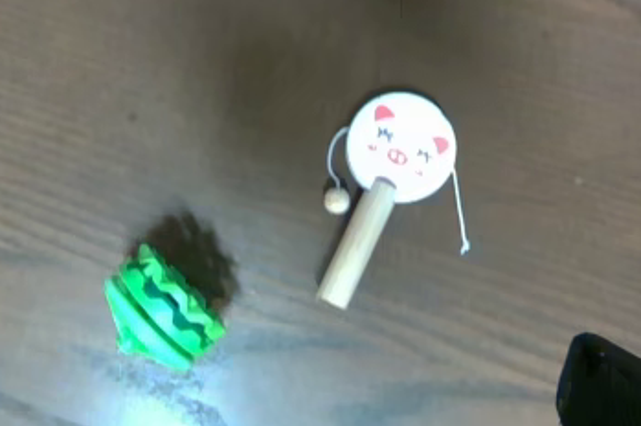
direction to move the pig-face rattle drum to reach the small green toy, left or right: left
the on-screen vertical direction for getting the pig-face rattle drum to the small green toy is down
